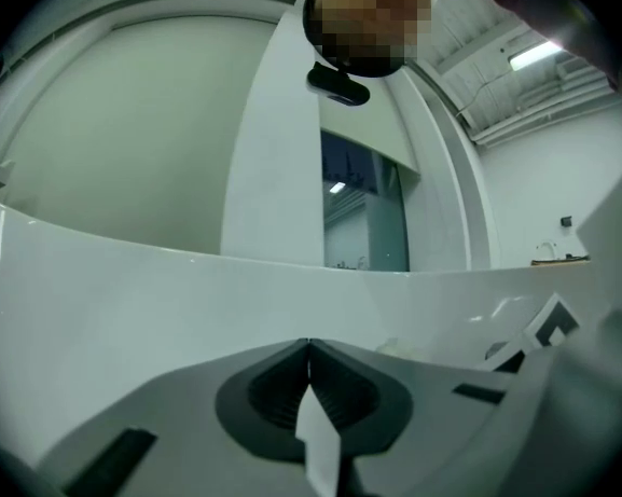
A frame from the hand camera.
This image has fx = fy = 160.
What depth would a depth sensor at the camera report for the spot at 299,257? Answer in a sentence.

The z-distance from the camera to the spot at 299,257 is 332 millimetres.

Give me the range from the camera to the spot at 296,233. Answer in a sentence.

Looking through the camera, the spot at 296,233 is about 339 millimetres away.

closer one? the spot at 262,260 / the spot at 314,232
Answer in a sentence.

Between the spot at 262,260 and the spot at 314,232, the one more in the foreground is the spot at 262,260.

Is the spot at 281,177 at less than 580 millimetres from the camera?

yes

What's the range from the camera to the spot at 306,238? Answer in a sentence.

The estimated depth of the spot at 306,238 from the camera is 346 millimetres.

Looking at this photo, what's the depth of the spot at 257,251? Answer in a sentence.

From where the picture was taken, the spot at 257,251 is about 300 millimetres away.

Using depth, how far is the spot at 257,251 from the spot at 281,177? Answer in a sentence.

The Euclidean distance from the spot at 257,251 to the spot at 281,177 measures 175 millimetres.

